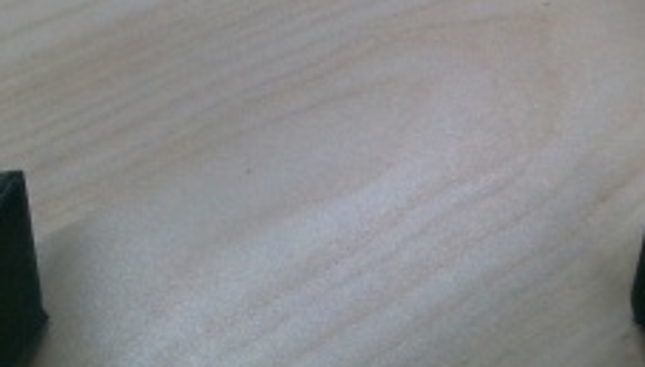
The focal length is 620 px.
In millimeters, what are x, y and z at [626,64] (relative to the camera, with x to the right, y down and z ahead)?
(58, -23, 122)

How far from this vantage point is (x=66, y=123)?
0.109 meters

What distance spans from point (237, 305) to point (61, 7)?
0.071 m

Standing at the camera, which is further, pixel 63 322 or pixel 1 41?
pixel 1 41

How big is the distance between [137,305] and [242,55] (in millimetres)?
51

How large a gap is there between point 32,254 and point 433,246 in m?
0.062

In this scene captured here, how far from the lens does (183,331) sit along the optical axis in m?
0.096

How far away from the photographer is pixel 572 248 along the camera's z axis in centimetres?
10.6

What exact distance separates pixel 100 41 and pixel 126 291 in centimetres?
5.1

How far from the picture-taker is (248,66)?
11.7cm

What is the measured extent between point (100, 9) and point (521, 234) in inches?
3.55

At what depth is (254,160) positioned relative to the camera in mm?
109

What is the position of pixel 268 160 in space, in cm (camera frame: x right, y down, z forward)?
(-1.0, -0.4, 10.9)

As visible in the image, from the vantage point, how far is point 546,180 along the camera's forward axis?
111 mm

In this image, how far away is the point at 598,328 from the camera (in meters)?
0.101

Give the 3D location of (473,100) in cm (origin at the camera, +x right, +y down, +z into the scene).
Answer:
(2.8, -1.5, 11.7)

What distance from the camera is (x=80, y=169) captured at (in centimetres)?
10.6

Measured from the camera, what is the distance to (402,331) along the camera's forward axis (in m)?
0.098

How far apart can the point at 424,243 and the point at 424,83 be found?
32 mm
